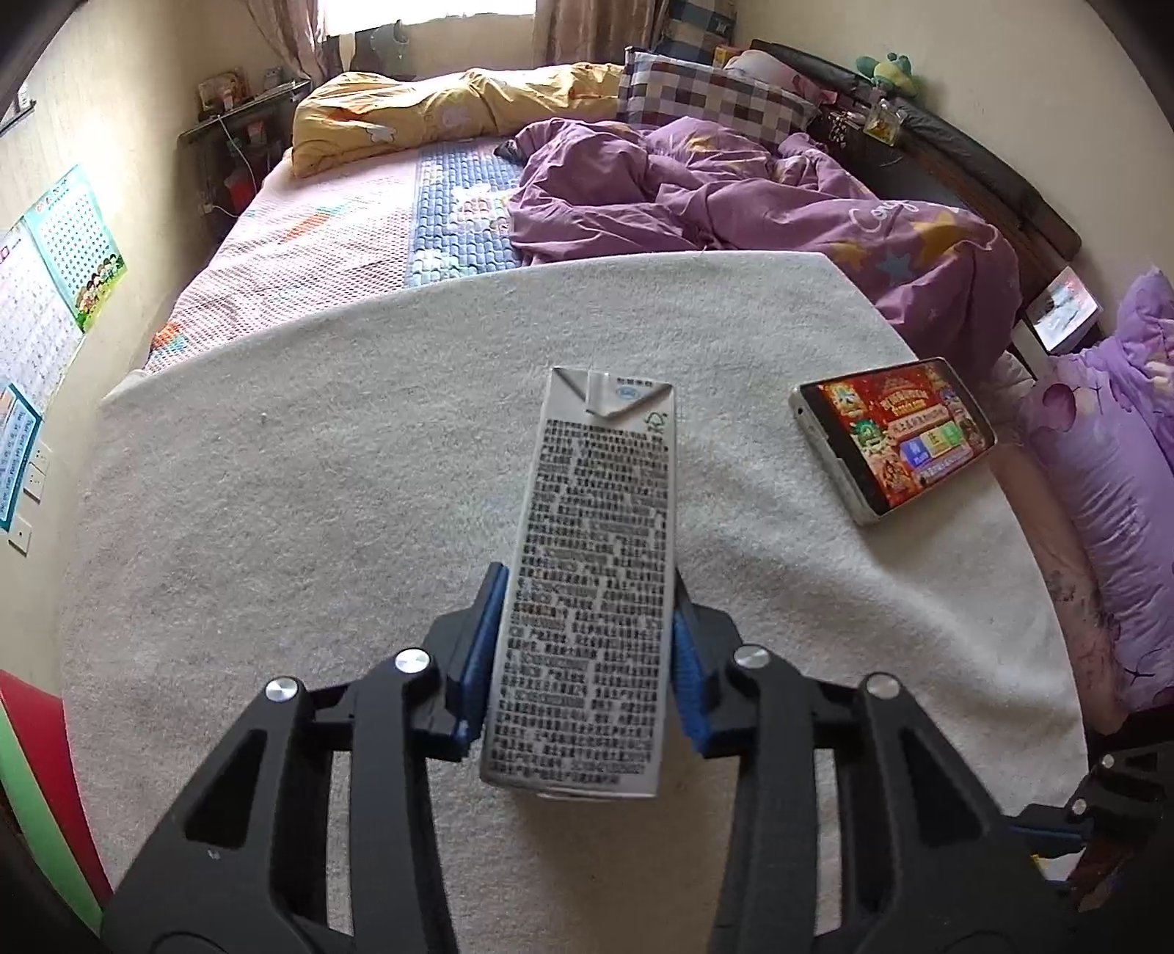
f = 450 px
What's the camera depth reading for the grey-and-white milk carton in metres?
0.104 metres

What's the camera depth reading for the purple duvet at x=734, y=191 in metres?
0.695 metres

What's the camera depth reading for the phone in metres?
0.184 metres

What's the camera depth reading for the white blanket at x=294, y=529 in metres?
0.144 metres

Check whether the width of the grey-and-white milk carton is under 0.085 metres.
Yes

